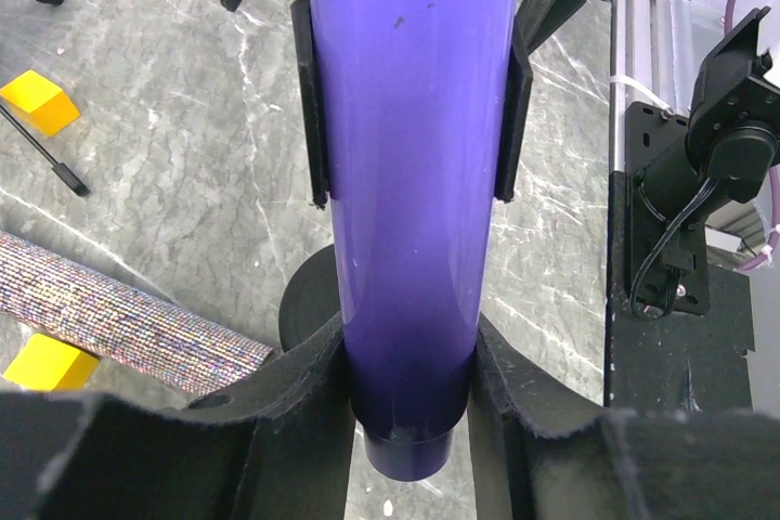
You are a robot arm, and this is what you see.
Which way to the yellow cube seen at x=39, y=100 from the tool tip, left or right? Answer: Left.
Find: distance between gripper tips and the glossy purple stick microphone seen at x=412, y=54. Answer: 94 millimetres.
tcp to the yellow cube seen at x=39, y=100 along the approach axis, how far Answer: 180 millimetres.
